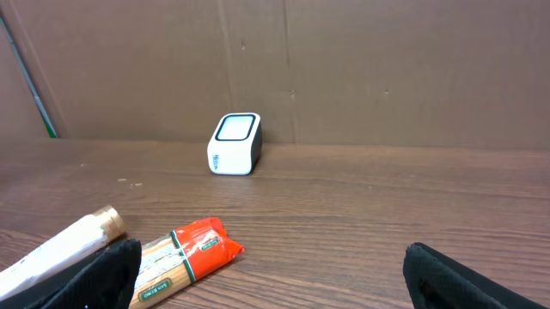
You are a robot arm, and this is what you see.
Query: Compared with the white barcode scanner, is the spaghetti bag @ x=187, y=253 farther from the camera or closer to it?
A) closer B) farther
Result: A
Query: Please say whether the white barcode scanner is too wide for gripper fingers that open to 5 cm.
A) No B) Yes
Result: B
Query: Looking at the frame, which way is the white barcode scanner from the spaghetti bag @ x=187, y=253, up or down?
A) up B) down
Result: A
